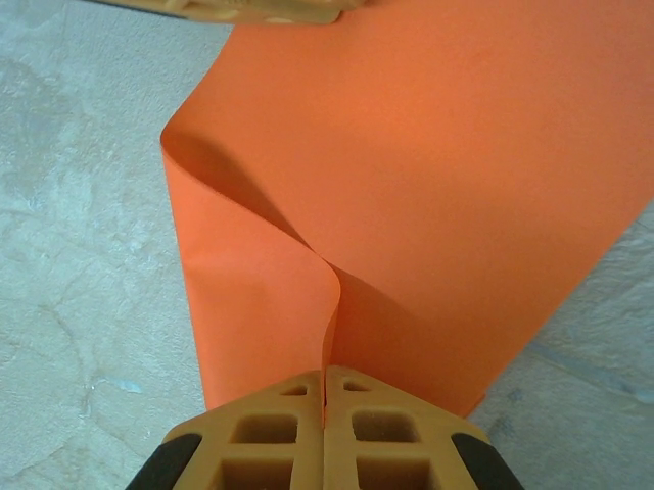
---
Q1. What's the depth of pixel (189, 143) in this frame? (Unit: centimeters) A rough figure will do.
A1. The distance between the camera and pixel (189, 143) comes out to 11 cm.

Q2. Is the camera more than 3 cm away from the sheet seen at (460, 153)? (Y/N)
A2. Y

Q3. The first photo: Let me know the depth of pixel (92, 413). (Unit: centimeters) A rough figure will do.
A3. Measured from the camera, pixel (92, 413) is 13 cm away.

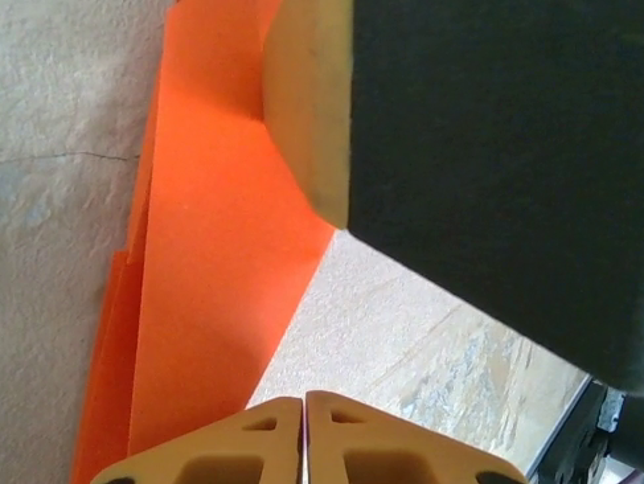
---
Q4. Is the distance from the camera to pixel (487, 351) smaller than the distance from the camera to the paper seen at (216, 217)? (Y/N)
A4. N

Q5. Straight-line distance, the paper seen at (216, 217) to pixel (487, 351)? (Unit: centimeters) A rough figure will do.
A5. distance from the paper seen at (216, 217) to pixel (487, 351) is roughly 16 cm

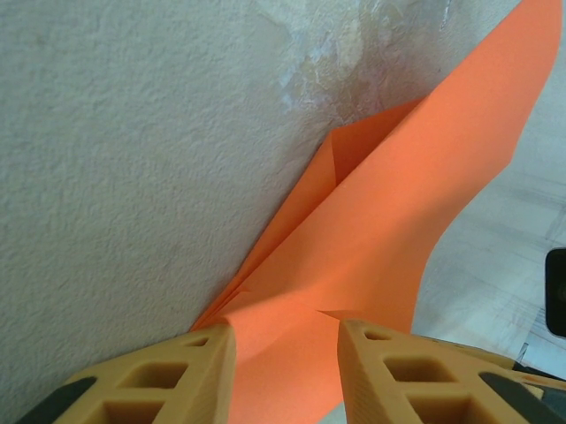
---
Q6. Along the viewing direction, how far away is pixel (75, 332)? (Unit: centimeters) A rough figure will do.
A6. Looking through the camera, pixel (75, 332) is about 7 cm away.

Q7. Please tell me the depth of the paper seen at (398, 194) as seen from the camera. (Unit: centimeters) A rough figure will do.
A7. The range from the camera to the paper seen at (398, 194) is 12 cm.

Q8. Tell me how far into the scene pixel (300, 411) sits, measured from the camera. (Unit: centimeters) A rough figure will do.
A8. Pixel (300, 411) is at a depth of 13 cm.

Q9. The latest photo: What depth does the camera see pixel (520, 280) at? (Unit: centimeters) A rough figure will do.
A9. The depth of pixel (520, 280) is 35 cm.

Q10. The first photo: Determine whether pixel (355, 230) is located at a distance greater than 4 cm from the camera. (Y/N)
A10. Y

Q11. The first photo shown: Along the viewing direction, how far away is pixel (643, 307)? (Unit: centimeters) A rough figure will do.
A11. The depth at pixel (643, 307) is 7 cm.

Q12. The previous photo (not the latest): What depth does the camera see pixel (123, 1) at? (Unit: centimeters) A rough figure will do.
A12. The distance between the camera and pixel (123, 1) comes out to 8 cm.

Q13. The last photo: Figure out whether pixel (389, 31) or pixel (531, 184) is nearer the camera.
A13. Of pixel (389, 31) and pixel (531, 184), the one nearer the lens is pixel (389, 31).

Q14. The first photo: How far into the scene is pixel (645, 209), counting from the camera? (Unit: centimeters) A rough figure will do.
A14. The depth at pixel (645, 209) is 7 cm.

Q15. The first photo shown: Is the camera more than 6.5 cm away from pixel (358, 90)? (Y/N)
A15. Y

